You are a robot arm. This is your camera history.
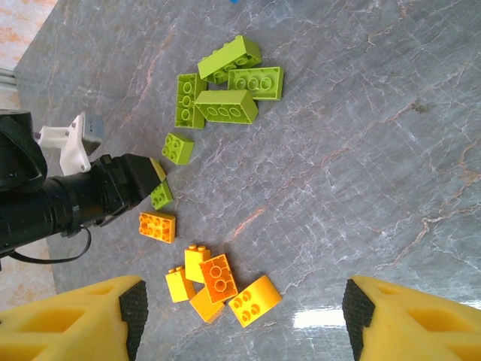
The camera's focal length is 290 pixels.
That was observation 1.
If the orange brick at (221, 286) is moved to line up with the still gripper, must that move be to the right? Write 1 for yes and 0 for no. 1
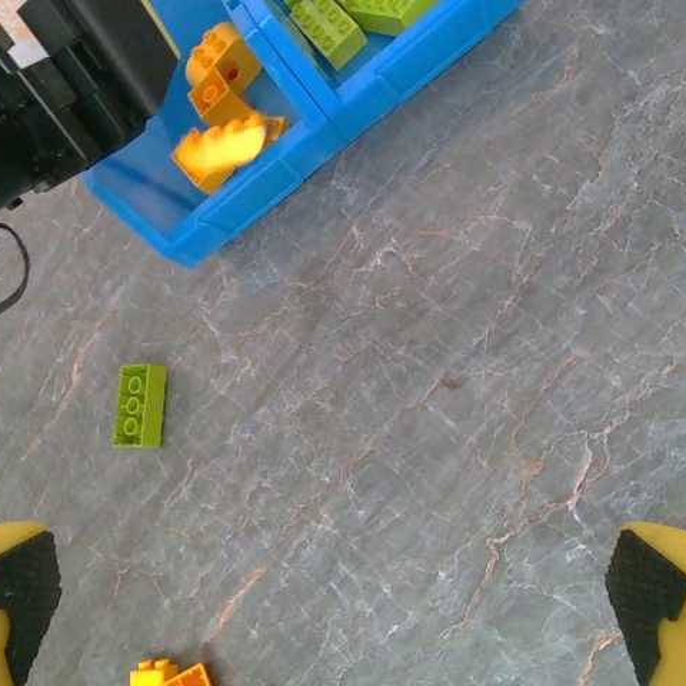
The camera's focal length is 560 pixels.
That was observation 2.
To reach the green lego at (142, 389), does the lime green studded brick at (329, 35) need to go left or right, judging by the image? left
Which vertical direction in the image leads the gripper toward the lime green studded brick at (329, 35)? up
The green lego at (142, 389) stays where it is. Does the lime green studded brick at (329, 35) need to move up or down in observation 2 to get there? down
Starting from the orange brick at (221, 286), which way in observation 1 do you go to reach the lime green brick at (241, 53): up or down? up
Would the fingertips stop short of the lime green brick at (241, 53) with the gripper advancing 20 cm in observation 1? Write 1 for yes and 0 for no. 1
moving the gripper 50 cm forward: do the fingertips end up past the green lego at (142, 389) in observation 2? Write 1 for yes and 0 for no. 1
